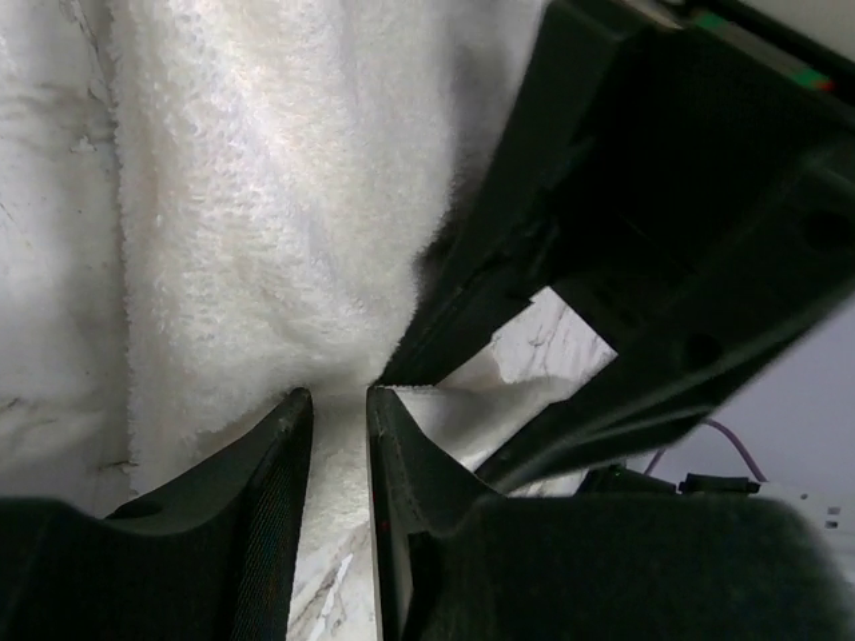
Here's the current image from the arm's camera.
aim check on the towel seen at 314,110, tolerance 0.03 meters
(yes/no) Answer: No.
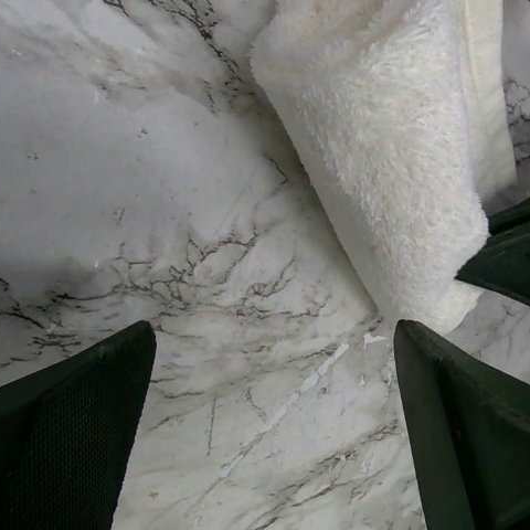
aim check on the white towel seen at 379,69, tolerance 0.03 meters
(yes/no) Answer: No.
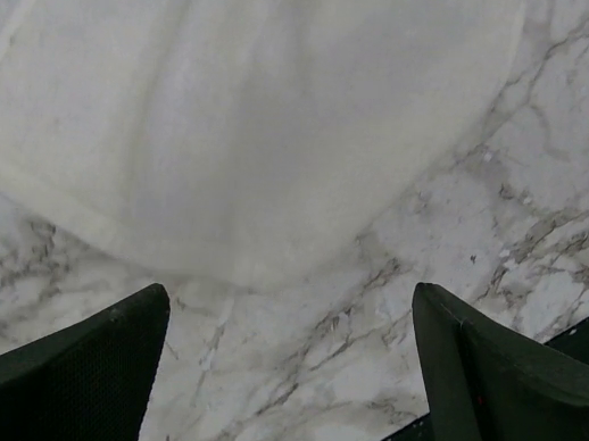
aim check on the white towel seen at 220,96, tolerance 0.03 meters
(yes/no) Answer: No.
